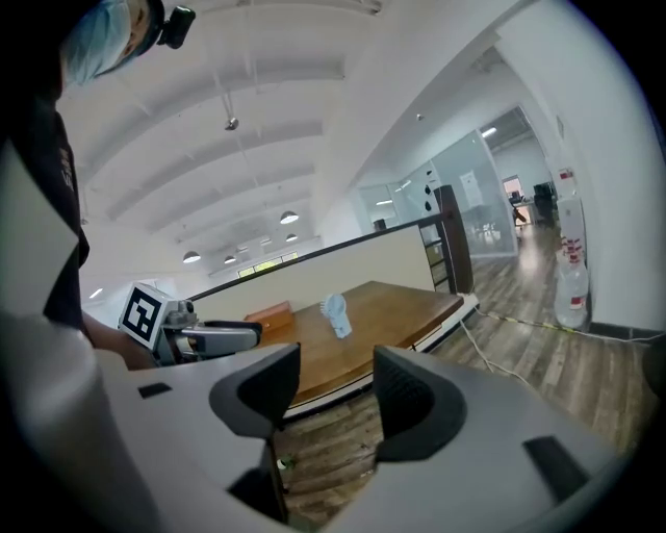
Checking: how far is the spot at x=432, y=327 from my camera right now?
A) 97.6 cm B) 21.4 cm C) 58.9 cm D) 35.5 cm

D

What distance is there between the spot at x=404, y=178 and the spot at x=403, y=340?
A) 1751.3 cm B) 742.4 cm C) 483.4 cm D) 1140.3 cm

C

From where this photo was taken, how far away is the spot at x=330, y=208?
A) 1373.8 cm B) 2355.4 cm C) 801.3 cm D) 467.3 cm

D

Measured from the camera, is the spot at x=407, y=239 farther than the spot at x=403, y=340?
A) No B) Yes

B

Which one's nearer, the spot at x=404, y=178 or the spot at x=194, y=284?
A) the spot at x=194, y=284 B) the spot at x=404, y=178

B

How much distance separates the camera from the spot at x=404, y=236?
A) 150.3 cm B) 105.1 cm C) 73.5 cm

B

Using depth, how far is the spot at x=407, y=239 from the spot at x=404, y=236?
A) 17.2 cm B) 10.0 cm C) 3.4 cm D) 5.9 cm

C

